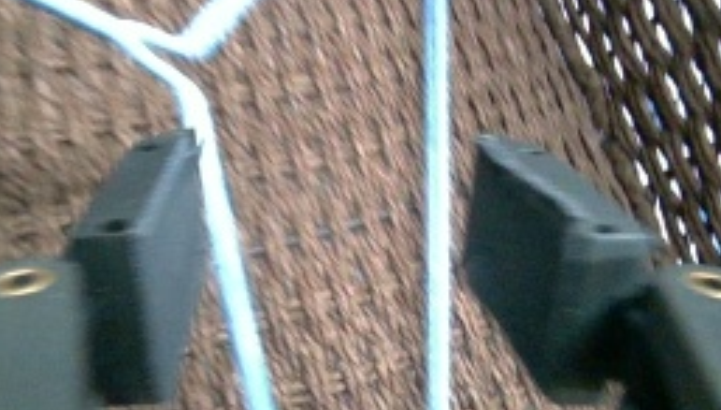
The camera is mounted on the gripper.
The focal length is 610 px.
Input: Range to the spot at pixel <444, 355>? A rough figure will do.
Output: 20 cm
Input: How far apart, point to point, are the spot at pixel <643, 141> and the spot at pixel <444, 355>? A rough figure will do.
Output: 12 cm
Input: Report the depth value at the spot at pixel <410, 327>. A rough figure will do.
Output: 20 cm
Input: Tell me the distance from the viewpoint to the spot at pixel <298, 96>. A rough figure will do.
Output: 22 cm
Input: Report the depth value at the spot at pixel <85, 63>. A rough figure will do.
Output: 19 cm
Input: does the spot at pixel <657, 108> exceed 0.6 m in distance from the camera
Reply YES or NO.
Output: NO
